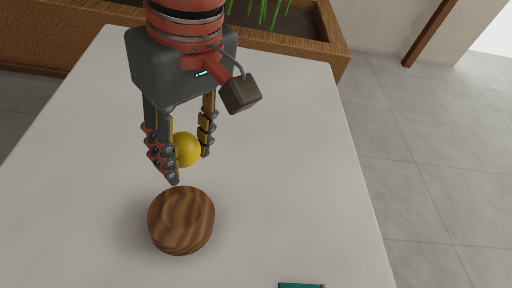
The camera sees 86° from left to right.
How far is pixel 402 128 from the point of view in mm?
2076

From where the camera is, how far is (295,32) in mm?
1872

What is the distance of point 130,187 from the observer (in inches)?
22.26

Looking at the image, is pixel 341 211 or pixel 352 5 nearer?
pixel 341 211

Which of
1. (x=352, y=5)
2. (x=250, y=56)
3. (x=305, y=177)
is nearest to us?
(x=305, y=177)

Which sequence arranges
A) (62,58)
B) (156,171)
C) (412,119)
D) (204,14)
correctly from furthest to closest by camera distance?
(412,119) → (62,58) → (156,171) → (204,14)

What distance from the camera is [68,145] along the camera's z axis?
0.600m

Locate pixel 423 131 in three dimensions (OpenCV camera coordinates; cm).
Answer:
(127.0, -9.5, 210.2)

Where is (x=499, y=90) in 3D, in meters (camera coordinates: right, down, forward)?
(2.439, -0.536, 2.777)

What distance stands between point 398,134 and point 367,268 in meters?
1.712

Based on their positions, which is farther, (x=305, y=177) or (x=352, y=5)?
(x=352, y=5)

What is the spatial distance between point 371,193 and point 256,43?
3.591 ft

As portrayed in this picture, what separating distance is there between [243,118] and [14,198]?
50.8 cm

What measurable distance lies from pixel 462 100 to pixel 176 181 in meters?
2.953

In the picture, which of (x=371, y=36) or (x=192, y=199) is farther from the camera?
(x=371, y=36)

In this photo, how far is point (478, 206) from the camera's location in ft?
5.639

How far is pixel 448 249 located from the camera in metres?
1.479

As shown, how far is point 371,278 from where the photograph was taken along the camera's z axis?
54.0cm

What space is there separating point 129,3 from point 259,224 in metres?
1.716

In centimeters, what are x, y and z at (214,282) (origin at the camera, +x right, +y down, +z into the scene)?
(-7.2, 24.1, 48.2)

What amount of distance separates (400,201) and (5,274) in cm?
172.5

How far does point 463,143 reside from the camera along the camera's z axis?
6.897 feet

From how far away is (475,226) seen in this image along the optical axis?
1.614 metres
